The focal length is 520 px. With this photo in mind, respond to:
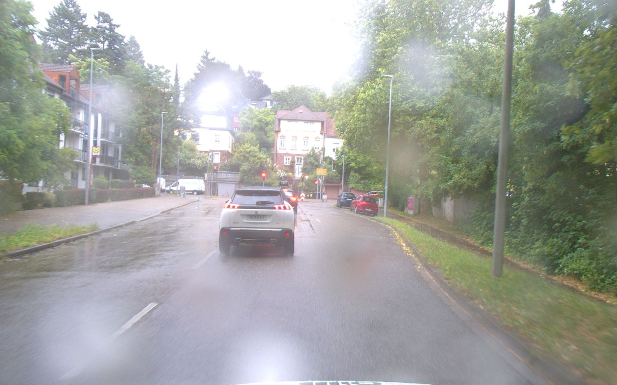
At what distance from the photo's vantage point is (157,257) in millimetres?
11099

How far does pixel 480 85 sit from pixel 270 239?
850 inches

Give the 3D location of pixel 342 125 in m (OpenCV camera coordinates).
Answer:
(2.18, -4.59, 39.13)

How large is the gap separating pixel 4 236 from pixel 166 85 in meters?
47.7

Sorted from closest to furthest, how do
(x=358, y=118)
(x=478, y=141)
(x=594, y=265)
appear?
(x=594, y=265) → (x=478, y=141) → (x=358, y=118)

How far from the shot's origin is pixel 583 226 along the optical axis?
20590 millimetres

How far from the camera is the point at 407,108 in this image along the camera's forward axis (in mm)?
34252

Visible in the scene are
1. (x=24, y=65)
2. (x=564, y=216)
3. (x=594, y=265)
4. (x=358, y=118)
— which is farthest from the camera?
(x=358, y=118)

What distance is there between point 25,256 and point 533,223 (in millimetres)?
19975

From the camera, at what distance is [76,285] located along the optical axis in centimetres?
786

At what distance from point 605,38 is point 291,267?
6.48 m

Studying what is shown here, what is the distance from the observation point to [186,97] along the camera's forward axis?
58.0 metres

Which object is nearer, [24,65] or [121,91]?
[24,65]

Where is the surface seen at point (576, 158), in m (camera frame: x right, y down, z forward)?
(11.55, -1.28, 22.77)

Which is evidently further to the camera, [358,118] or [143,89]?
[143,89]

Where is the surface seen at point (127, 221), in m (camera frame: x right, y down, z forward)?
(-7.16, 1.18, 19.93)

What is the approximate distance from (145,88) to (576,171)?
1934 inches

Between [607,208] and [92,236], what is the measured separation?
17771mm

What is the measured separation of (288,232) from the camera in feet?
37.6

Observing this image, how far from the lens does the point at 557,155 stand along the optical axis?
22364mm

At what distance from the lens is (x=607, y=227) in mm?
21014

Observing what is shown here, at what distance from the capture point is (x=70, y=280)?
8.15m

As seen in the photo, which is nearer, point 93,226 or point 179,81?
point 93,226
